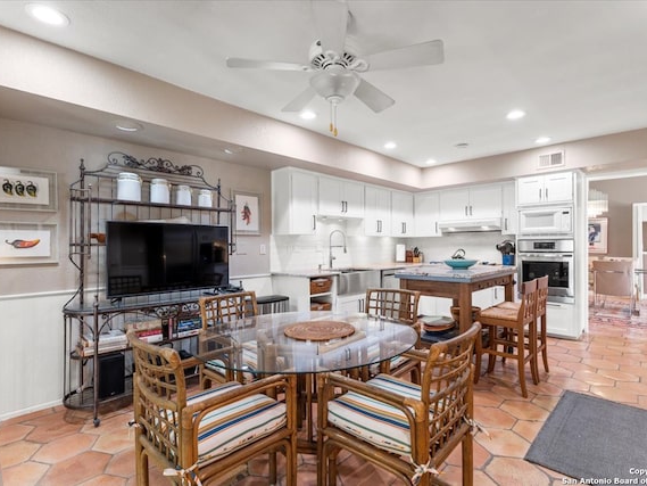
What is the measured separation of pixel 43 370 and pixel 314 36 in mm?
3185

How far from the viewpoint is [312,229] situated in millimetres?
4351

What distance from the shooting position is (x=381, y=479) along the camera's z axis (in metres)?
1.86

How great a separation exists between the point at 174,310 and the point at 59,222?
3.75 ft

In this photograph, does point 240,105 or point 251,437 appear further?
point 240,105

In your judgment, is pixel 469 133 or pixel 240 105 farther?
pixel 469 133

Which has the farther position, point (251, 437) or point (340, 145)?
point (340, 145)

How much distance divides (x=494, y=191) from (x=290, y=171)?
3.16m

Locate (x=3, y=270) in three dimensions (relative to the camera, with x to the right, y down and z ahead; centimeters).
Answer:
(-237, 20, 262)

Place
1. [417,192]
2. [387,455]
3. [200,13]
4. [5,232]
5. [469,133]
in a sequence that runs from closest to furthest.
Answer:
[387,455]
[200,13]
[5,232]
[469,133]
[417,192]

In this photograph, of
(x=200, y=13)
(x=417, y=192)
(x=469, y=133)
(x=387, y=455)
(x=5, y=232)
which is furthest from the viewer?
(x=417, y=192)

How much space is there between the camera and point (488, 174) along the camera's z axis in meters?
4.94

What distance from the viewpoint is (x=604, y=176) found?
471 centimetres

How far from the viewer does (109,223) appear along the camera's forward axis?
9.28ft

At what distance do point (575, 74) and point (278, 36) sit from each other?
223cm

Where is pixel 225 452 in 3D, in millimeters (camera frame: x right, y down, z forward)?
(-398, 854, 1423)

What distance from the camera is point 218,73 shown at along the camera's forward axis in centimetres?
259

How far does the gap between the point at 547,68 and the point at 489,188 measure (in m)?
2.92

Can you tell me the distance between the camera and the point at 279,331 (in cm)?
213

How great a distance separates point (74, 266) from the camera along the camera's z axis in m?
2.92

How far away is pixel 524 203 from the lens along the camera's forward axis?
4687 mm

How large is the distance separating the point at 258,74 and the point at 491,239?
14.7ft

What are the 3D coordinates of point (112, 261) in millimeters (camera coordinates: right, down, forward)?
(-1714, 146, 2843)
